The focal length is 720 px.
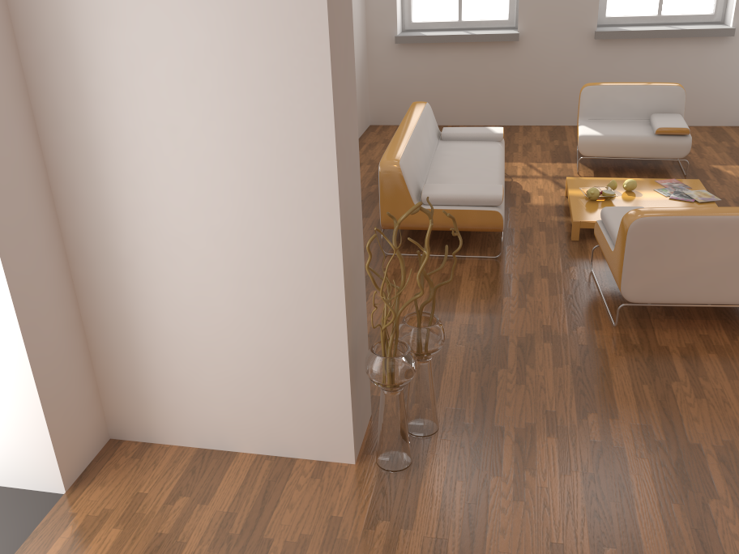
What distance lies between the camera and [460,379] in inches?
138

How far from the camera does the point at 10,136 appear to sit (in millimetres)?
2461

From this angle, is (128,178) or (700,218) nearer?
(128,178)

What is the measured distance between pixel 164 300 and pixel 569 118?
6267 mm

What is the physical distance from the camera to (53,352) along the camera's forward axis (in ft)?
9.04

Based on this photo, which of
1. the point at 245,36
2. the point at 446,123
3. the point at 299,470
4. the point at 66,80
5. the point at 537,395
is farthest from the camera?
the point at 446,123

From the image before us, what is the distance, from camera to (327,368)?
279 centimetres

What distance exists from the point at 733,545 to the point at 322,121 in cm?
203

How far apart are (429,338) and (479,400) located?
0.63 metres

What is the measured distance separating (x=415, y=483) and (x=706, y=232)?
6.44ft

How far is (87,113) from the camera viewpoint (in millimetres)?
2534

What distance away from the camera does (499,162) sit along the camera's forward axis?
18.4 feet

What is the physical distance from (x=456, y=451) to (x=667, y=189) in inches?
133

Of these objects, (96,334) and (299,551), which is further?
(96,334)

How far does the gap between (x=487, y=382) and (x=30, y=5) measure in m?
2.48

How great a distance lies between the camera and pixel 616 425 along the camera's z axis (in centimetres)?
314

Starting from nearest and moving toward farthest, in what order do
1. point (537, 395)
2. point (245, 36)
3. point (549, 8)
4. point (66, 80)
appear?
1. point (245, 36)
2. point (66, 80)
3. point (537, 395)
4. point (549, 8)

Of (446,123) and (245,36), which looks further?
(446,123)

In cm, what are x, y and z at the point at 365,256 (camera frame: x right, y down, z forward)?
(-3, -14, 493)

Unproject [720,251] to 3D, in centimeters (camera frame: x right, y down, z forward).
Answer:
(175, -13, 362)

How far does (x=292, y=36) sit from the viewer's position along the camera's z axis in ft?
7.47

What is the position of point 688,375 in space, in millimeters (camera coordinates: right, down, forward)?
(1526, 471, 3470)

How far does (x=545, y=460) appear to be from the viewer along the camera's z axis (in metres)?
2.95
